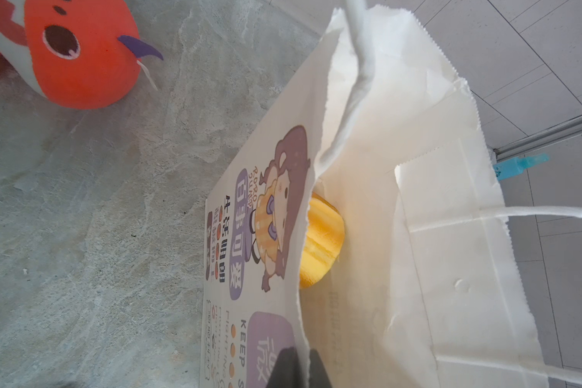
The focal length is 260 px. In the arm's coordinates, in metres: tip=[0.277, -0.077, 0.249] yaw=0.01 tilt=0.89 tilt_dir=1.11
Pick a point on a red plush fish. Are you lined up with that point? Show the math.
Red plush fish: pixel (61, 43)
Where the gripper would land if it went straight down: (259, 344)
Error right in the image ≈ -0.138 m
Error up in the image ≈ 0.208 m
Image right, in the arm's axes = (cos(yaw), sin(yaw)) = (cos(0.01), sin(0.01)) = (1.000, 0.010)
Image up, in the arm's axes = (-sin(yaw), cos(yaw)) = (-0.010, 1.000)
Move = error right · image right + error up · image up = -0.138 · (1.000, 0.010) + 0.208 · (-0.010, 1.000) = (-0.140, 0.207) m
New position = tip + move = (0.277, -0.077) + (-0.140, 0.207) = (0.137, 0.130) m
Length of the move = √((-0.140)² + 0.207²) = 0.250 m
Lined up (within 0.02 m)? 0.250 ≥ 0.02, so no
